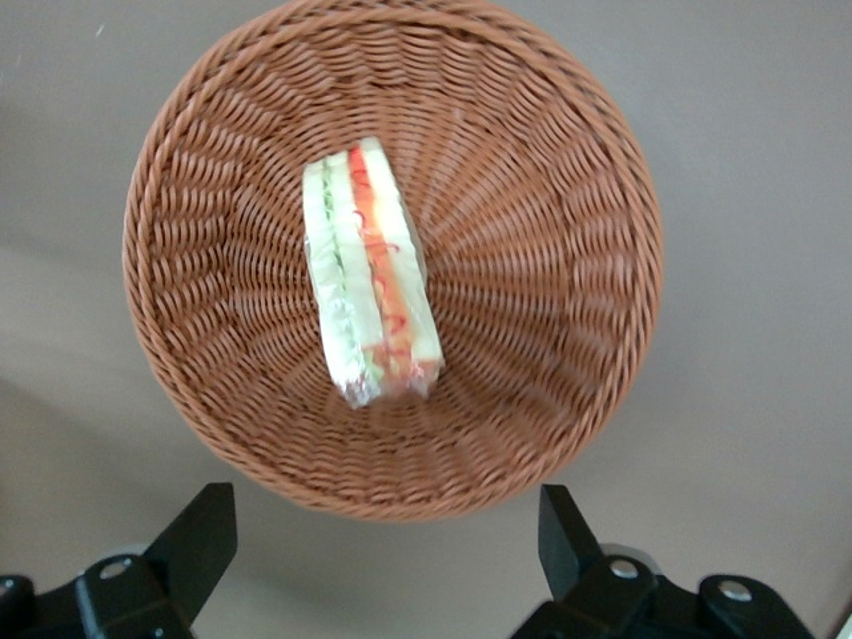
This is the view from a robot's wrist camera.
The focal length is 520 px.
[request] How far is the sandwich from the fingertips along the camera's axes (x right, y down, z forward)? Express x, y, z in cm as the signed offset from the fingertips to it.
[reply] (-1.4, -7.3, 6.9)
